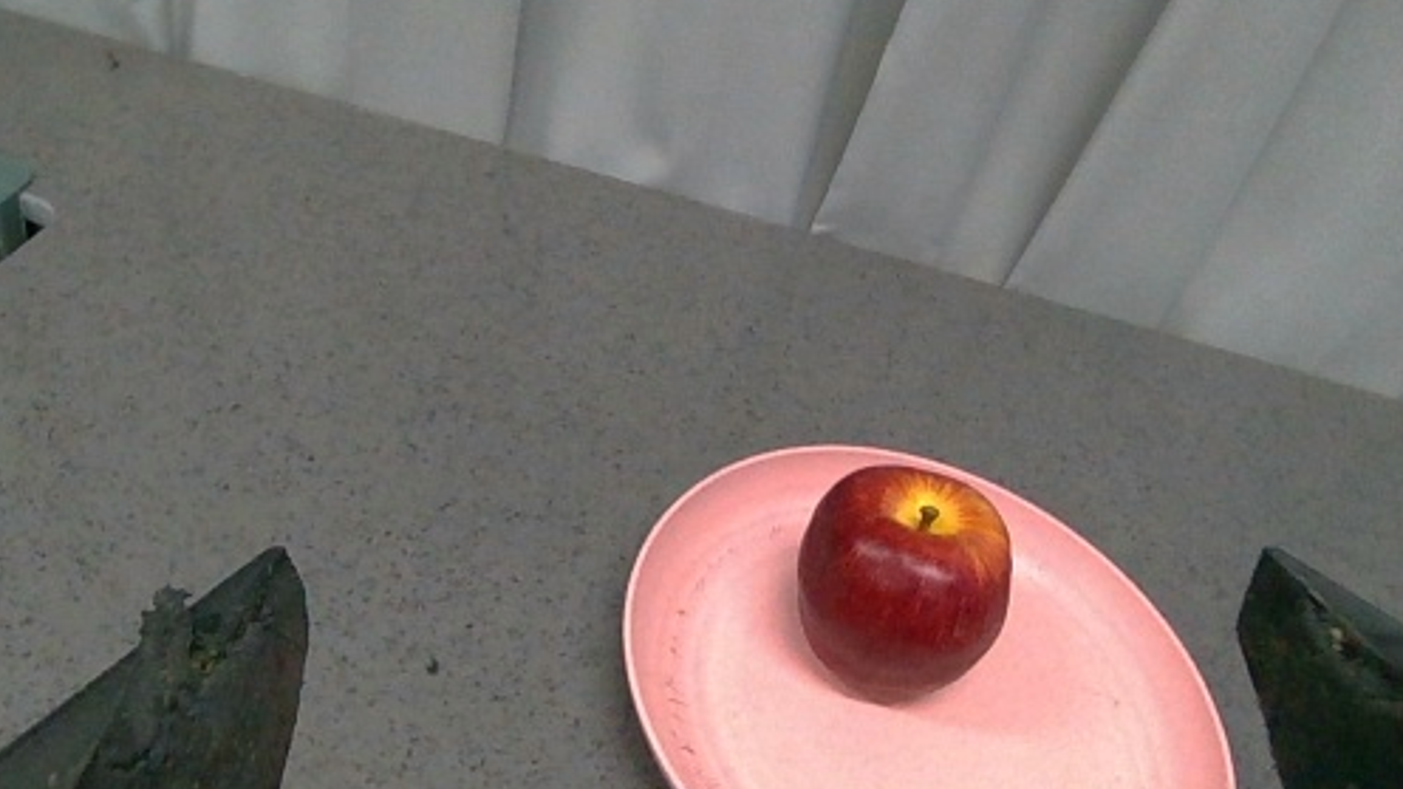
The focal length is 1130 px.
Query: How wide is the apple where the fingers would close on it? In centimetres, please.
Result: 7.2
Query: What's the depth of the apple in this frame? In centimetres, please.
Result: 38.3
